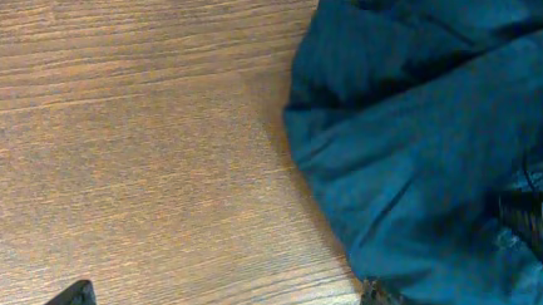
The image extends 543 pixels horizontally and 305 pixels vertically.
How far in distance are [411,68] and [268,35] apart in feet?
0.310

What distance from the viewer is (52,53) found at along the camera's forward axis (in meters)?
0.236

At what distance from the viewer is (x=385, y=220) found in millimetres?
265

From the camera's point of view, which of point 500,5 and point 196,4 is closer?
point 196,4

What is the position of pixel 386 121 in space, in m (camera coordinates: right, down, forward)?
(0.072, -0.020, 0.264)

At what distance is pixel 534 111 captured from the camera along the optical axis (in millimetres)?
285

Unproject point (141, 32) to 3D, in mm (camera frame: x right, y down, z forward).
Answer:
(-81, -75, 247)

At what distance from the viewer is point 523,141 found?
11.18 inches

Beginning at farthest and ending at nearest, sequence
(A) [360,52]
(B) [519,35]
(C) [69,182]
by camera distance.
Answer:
(B) [519,35] > (A) [360,52] > (C) [69,182]

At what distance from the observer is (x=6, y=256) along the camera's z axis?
0.232 meters

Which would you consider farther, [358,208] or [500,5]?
[500,5]

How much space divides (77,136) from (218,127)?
0.288 feet

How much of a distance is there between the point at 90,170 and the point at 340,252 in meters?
0.170

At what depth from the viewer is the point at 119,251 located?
246 mm

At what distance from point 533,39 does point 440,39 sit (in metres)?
0.063

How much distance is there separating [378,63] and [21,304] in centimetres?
26.9

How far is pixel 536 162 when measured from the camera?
28.5 centimetres

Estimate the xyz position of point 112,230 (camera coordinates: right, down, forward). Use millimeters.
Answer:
(-99, 48, 245)

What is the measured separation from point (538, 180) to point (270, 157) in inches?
7.02

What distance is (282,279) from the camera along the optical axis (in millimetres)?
268

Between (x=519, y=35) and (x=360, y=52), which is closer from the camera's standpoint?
(x=360, y=52)

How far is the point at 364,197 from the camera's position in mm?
262

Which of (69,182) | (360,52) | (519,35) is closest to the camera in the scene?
(69,182)
